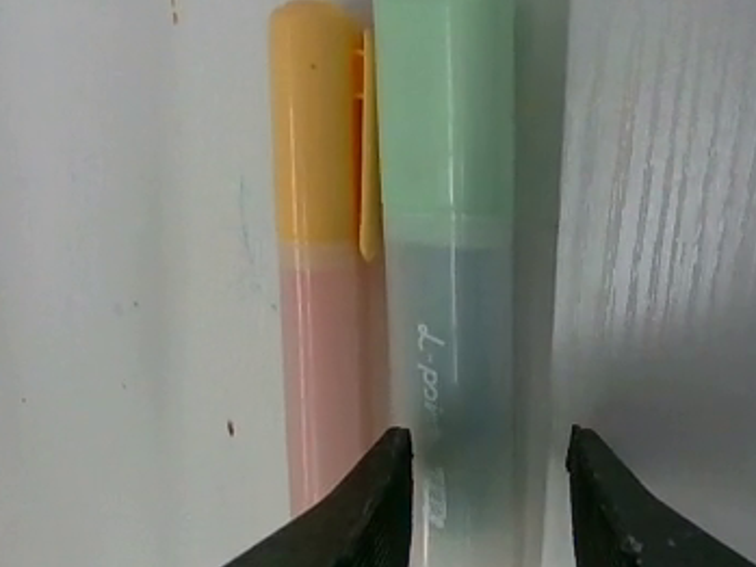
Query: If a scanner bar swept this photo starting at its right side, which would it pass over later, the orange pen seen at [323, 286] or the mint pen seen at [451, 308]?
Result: the orange pen
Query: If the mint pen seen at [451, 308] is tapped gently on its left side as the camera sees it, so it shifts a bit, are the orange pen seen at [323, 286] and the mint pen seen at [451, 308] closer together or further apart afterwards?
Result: further apart
